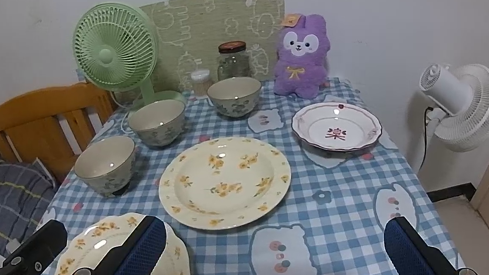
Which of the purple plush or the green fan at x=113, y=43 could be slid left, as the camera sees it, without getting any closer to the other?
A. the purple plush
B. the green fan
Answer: B
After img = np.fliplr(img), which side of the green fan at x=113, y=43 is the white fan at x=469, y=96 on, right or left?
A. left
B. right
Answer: A
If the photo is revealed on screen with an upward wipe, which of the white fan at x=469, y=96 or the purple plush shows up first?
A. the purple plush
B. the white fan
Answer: B
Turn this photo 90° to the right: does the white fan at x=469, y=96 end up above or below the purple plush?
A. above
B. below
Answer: B
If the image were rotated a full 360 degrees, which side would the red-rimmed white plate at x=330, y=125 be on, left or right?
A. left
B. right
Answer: B
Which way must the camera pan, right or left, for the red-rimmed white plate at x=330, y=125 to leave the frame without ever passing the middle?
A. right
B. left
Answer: B
